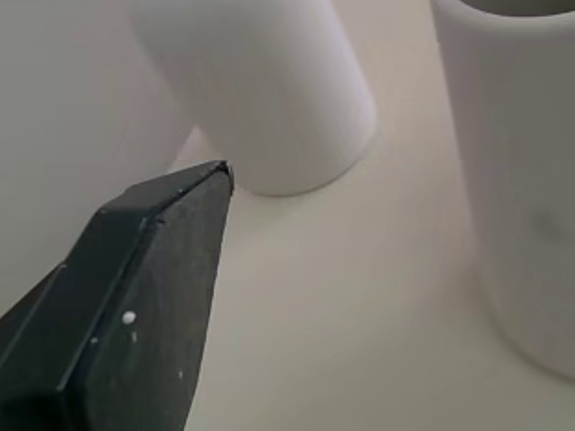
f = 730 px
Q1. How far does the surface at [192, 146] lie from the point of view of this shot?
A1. 39.3 cm.

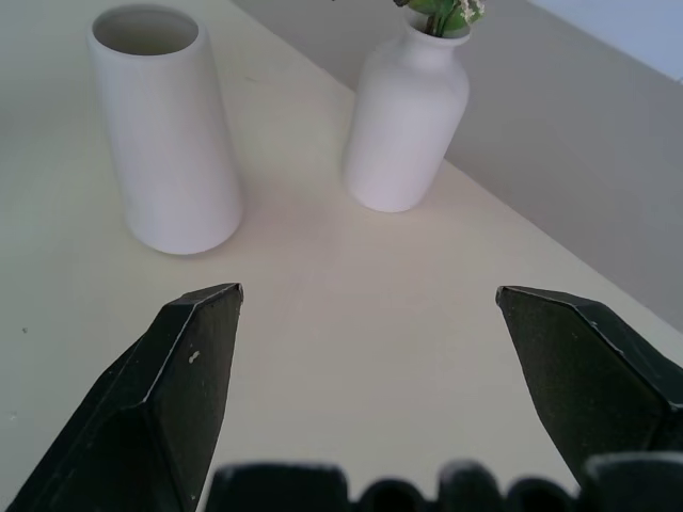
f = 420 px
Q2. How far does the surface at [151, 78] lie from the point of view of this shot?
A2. 20.3 cm.

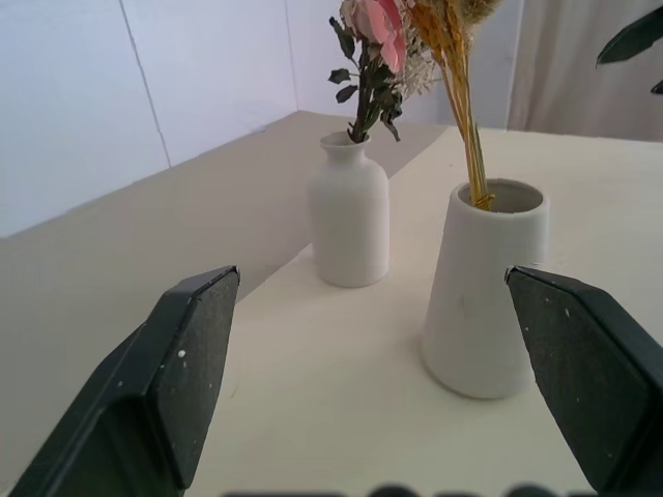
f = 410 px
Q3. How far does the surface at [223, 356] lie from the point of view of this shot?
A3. 9.0 cm.

